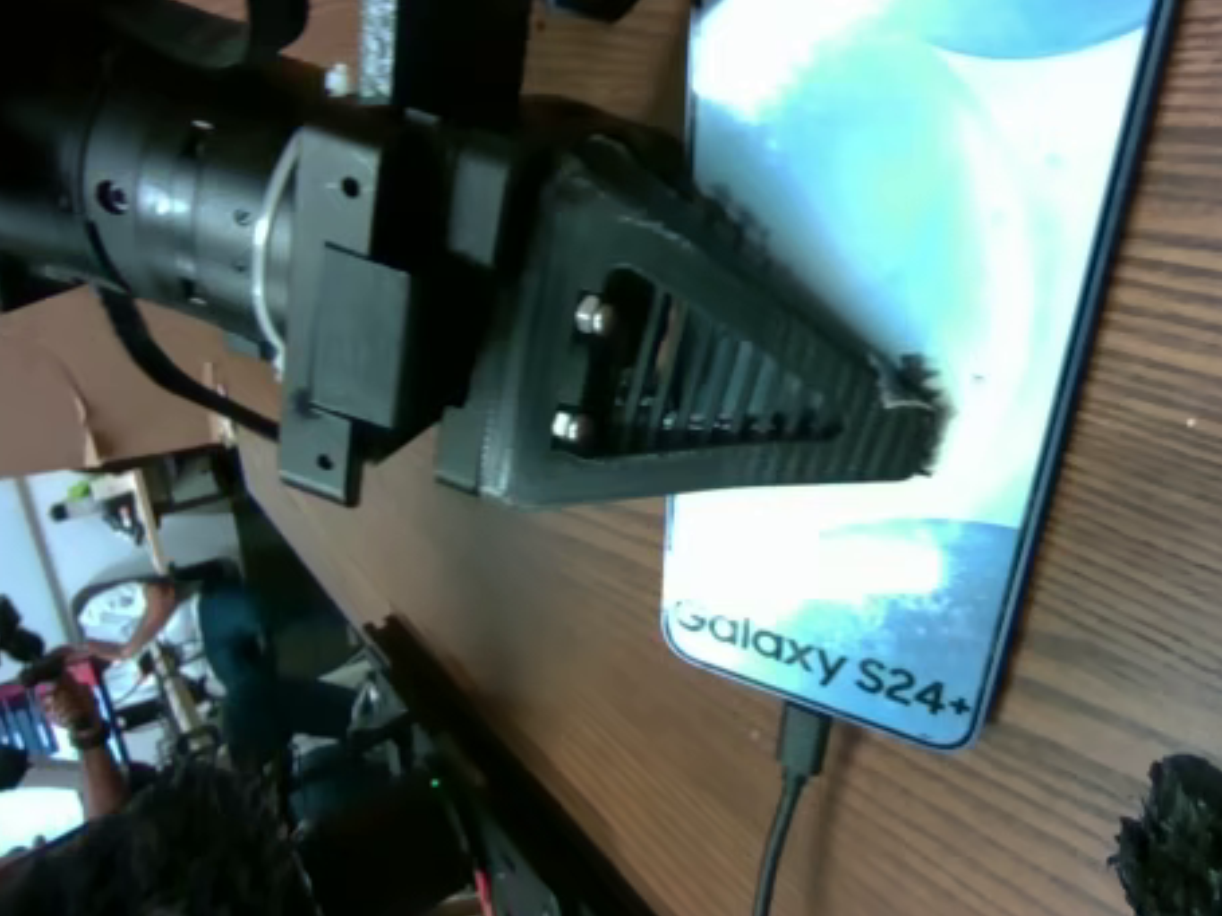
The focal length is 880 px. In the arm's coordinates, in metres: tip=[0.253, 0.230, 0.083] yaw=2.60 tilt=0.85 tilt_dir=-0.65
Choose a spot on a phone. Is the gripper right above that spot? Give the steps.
Phone: pixel (922, 122)
Where the gripper would land: (1130, 556)
Error right in the picture ≈ -0.045 m
Error up in the picture ≈ 0.072 m
Picture right, in the arm's axes = (cos(yaw), sin(yaw)) = (cos(2.60), sin(2.60)) = (-0.857, 0.516)
Picture up, in the arm's axes = (-sin(yaw), cos(yaw)) = (-0.516, -0.857)
Move = error right * picture right + error up * picture up = -0.045 * (-0.857, 0.516) + 0.072 * (-0.516, -0.857) = (0.001, -0.085) m
New position = tip + move = (0.253, 0.230) + (0.001, -0.085) = (0.254, 0.145) m
Length of the move = sqrt(0.001^2 + (-0.085)^2) = 0.085 m
Lined up (within 0.02 m)? 0.085 >= 0.02, so no
